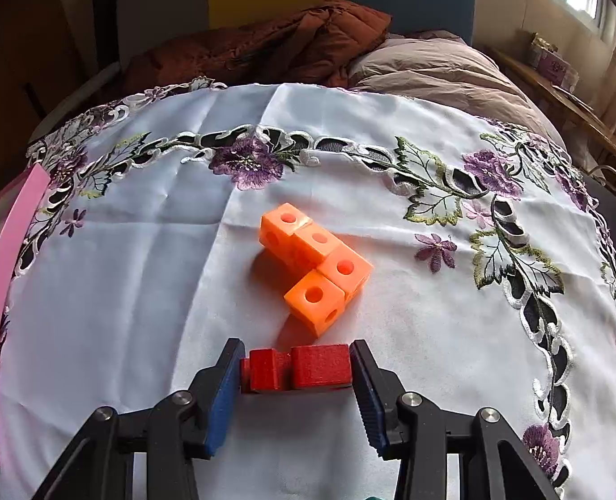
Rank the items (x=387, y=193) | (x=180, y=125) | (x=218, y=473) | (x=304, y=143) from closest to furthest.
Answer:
(x=218, y=473), (x=387, y=193), (x=304, y=143), (x=180, y=125)

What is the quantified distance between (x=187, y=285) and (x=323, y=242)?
0.076 m

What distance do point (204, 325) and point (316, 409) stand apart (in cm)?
6.8

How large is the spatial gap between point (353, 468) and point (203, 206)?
0.564 ft

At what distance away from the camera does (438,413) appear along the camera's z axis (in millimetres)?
67

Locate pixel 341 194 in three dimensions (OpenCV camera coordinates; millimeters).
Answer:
(22, -36, 177)

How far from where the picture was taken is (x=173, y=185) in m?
0.181

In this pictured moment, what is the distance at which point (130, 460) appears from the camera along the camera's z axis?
54mm

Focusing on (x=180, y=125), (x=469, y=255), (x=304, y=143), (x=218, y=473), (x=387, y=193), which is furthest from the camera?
(x=180, y=125)

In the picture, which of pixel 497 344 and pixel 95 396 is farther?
pixel 497 344

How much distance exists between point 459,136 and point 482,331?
7.75 inches

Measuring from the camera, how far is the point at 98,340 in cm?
11.6

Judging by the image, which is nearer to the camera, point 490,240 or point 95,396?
point 95,396

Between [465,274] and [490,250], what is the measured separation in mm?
33

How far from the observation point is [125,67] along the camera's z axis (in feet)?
2.128

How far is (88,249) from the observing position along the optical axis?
5.88 inches

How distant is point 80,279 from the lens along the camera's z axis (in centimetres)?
13.6

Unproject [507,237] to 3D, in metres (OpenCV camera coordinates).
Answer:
(0.147, -0.012, 0.164)

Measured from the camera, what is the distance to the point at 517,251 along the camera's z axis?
0.519ft

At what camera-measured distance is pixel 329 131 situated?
0.218m

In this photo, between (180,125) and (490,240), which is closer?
(490,240)

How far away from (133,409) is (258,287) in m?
0.094

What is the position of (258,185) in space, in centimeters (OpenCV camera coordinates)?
(-3.3, -4.4, 18.1)
